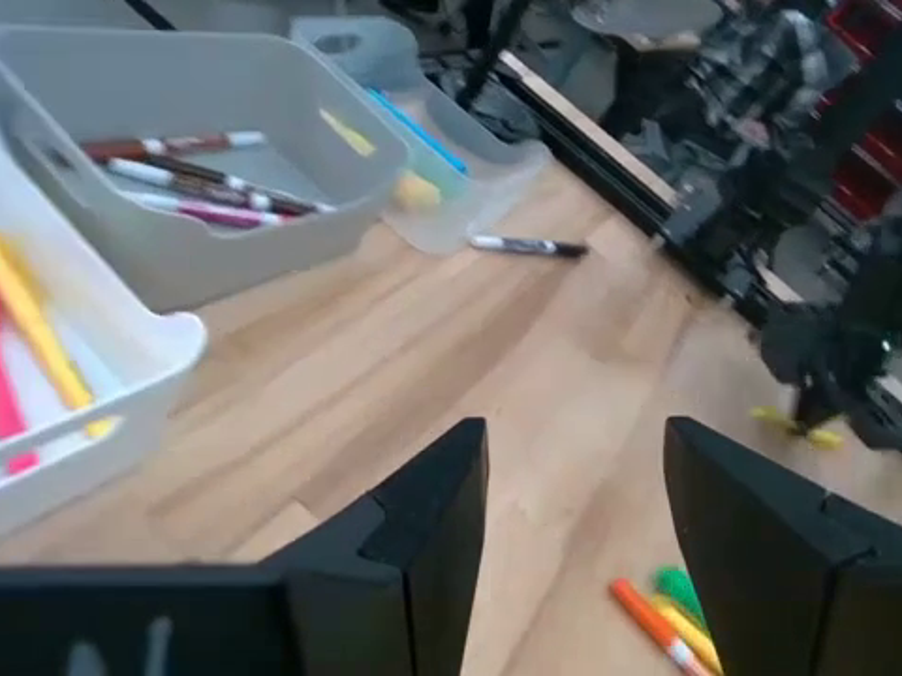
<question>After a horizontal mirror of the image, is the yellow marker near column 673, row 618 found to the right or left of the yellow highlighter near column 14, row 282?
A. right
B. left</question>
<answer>B</answer>
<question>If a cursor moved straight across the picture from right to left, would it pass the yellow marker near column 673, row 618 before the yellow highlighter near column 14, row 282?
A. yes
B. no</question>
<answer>A</answer>
